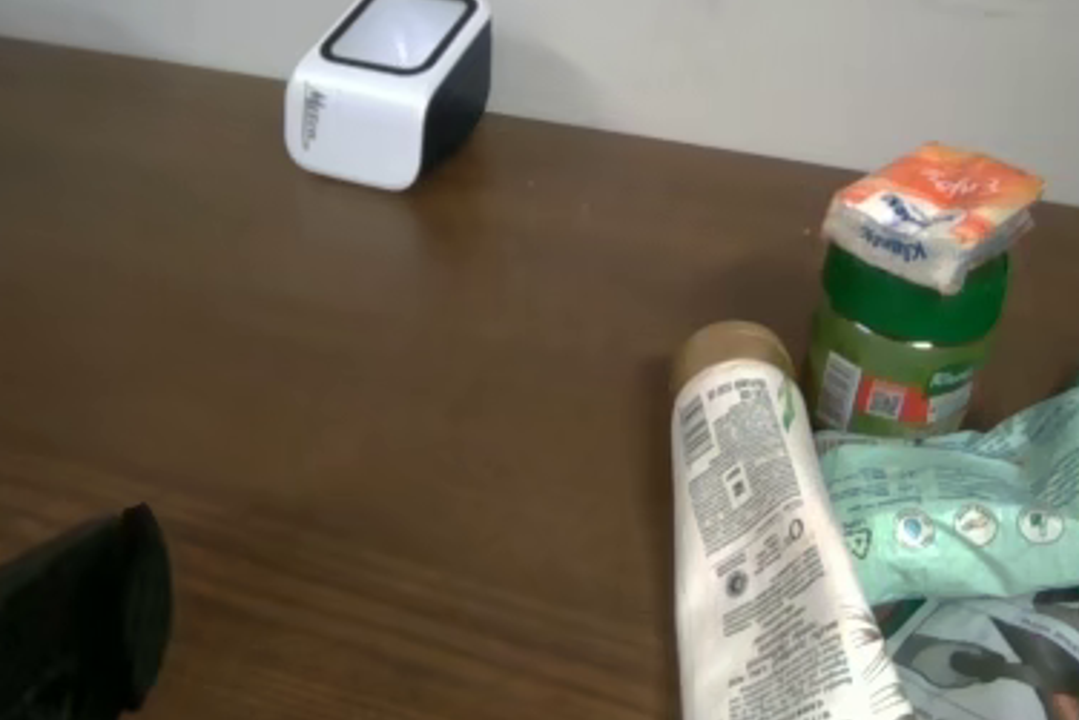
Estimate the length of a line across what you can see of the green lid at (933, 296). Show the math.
Actual size ≈ 6.2 cm
Opposite edges: (825, 290), (1003, 301)
Size in the image = sqrt((1003 - 825)^2 + (301 - 290)^2) = 178 px
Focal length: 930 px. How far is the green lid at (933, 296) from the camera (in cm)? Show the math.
Depth = focal length * actual size / size in the image = 930 * 6.2 / 178 = 32.4 cm
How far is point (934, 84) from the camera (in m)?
0.584
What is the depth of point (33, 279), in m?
0.438
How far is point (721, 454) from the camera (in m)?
0.305
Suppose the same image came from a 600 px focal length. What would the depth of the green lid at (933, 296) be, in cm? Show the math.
Depth = focal length * actual size / size in the image = 600 * 6.2 / 178 = 20.9 cm
